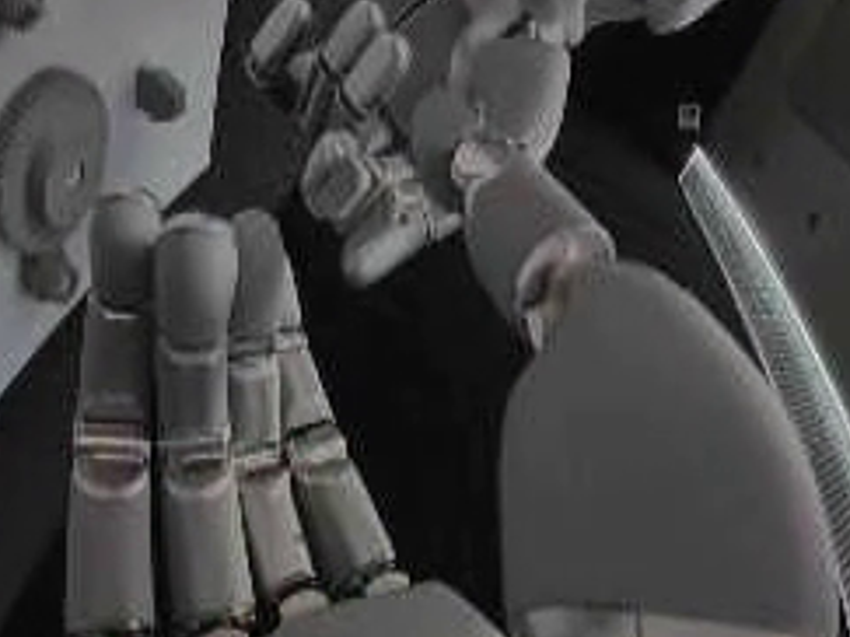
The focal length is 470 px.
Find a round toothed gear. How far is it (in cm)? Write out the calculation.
Position in the image: (47, 152)
Opposite edges: (29, 254), (60, 68)
Size in the image = sqrt((60 - 29)^2 + (254 - 68)^2) = 189 px
Physical size ≈ 5.9 cm
Distance = focal length * physical size / size in the image = 470 * 5.9 / 189 = 14.7 cm
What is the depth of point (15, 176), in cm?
12.8
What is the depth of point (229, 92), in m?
0.313
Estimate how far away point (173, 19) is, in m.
0.204
